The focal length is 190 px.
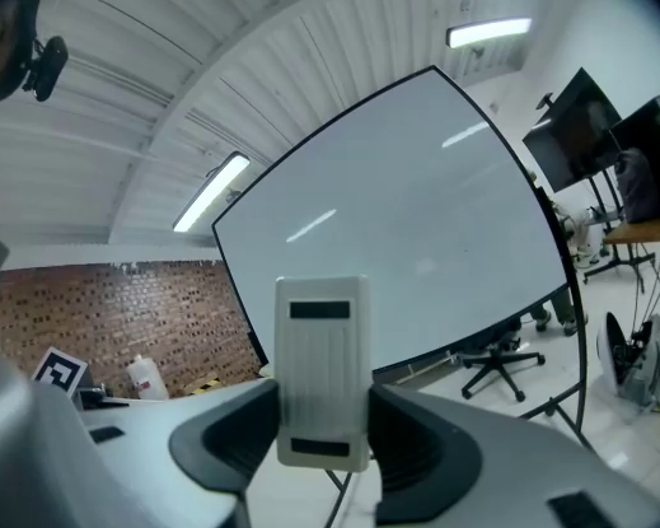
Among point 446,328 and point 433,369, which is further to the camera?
point 433,369

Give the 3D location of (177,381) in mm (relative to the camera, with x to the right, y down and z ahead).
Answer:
(-1688, 1265, 1544)

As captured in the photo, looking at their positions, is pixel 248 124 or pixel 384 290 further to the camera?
pixel 248 124

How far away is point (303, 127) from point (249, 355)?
3150mm

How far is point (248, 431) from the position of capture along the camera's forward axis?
0.061 metres

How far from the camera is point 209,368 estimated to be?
1.950m

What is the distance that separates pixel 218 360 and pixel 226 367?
15.5 cm

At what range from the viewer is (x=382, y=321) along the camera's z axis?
0.594m

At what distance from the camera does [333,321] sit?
9.3cm

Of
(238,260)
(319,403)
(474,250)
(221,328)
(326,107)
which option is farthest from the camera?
(221,328)

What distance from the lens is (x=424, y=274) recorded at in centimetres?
54.9

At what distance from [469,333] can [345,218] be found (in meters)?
0.545

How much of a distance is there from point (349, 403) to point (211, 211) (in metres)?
3.088

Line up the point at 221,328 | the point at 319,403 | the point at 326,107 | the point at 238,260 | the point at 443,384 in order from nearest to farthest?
the point at 319,403 < the point at 238,260 < the point at 443,384 < the point at 326,107 < the point at 221,328

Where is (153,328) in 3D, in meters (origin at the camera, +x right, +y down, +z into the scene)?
(-1.976, 0.691, 1.601)

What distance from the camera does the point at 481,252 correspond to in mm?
487

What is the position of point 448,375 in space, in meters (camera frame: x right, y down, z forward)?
(1.072, 0.986, 1.401)

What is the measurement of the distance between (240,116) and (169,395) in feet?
9.468

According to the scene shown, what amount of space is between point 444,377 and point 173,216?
3.609m

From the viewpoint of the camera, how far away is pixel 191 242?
2.761m

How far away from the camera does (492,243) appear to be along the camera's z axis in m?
0.474

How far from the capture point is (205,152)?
62.92 inches

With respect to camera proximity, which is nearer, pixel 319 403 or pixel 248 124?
pixel 319 403
